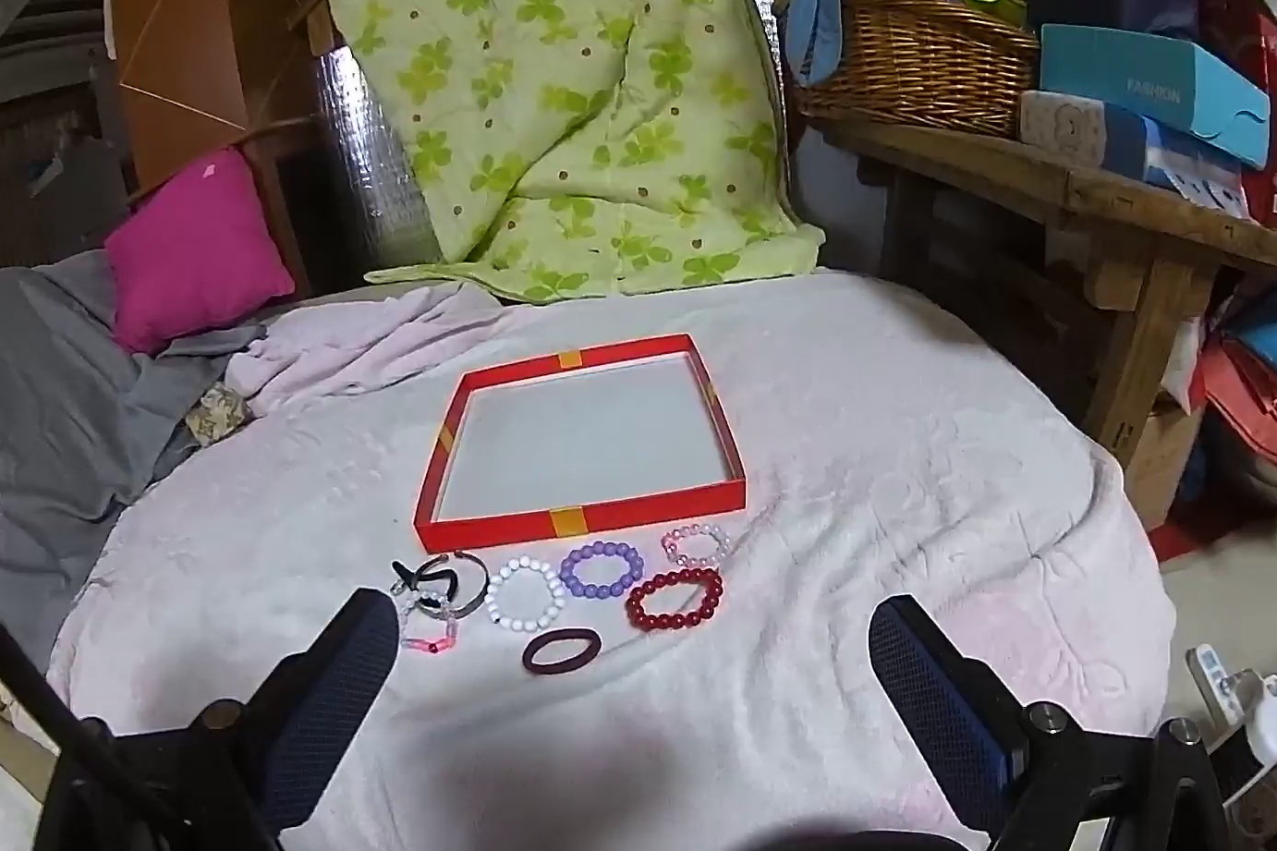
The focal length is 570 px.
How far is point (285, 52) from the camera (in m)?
0.912
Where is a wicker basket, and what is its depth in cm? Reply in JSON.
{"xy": [930, 63], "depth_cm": 60.1}
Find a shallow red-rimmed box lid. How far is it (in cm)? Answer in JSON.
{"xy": [627, 425], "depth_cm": 54.8}
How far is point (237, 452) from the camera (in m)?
0.655
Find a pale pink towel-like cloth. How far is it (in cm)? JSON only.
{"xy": [340, 346], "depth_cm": 77.9}
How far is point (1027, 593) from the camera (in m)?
0.321
